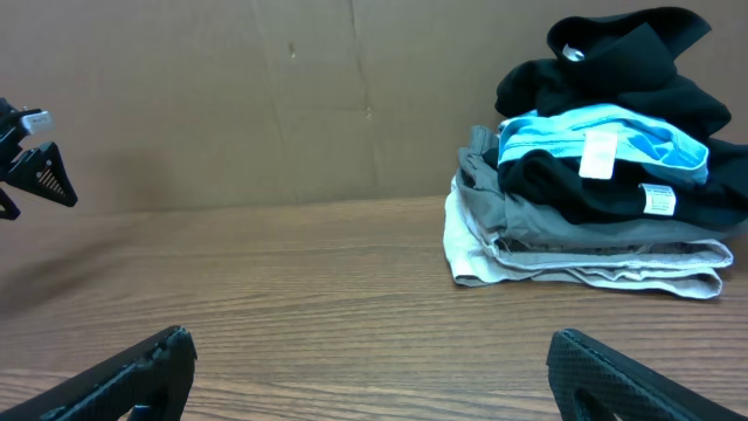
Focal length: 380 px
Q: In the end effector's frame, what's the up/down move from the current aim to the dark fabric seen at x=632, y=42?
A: up: 66 mm
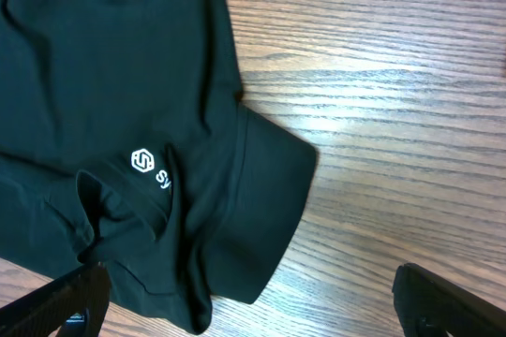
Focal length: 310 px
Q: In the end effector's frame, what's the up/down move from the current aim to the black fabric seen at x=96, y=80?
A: up: 27 mm
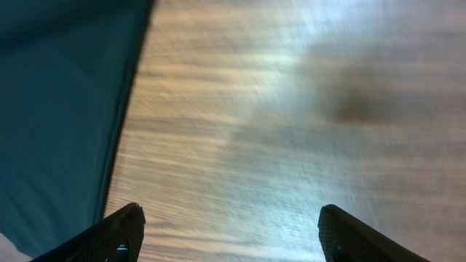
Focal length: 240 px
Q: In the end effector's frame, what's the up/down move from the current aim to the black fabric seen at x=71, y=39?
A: up: 59 mm
